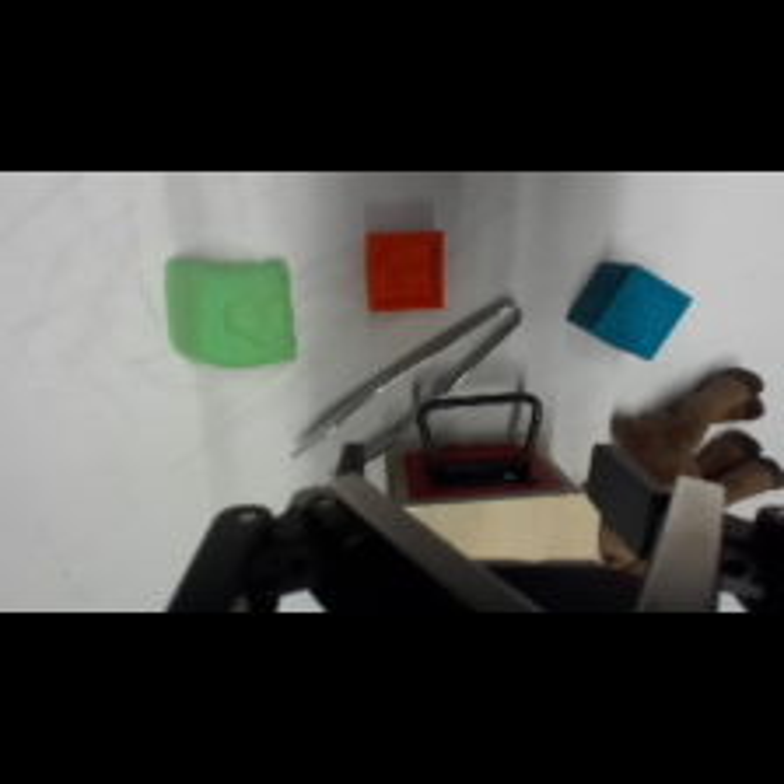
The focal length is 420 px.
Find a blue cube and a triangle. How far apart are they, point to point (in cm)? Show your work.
Blue cube: at (628, 309), depth ≈ 33.8 cm
Triangle: at (229, 309), depth ≈ 31.6 cm
Offset in the image plane ≈ 31.0 cm
Depth offset = 33.8 - 31.6 = 2.2 cm
Distance = √(offset in the image plane² + depth offset²) = √(31.0² + 2.2²) = 31.1 cm
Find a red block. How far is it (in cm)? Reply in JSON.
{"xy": [404, 271], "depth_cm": 30.9}
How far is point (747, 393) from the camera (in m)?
0.37
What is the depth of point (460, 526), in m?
0.32
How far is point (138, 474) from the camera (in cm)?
39.7
